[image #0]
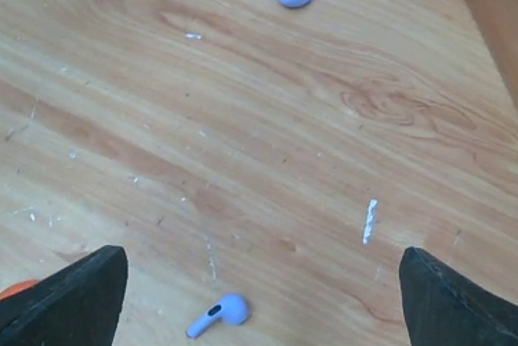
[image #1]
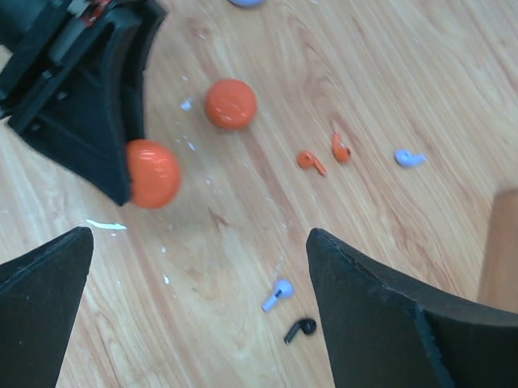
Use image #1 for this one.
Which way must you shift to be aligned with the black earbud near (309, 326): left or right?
Relative to my fingers, the black earbud near (309, 326) is on my right.

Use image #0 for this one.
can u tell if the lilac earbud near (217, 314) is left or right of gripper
Aligning the TCP with the lilac earbud near (217, 314) requires a shift to the left.

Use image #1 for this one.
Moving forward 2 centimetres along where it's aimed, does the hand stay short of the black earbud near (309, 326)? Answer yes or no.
Yes.

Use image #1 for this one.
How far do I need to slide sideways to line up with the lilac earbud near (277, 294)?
To line the gripper up with the lilac earbud near (277, 294), it needs to move 6.2 centimetres to the right.

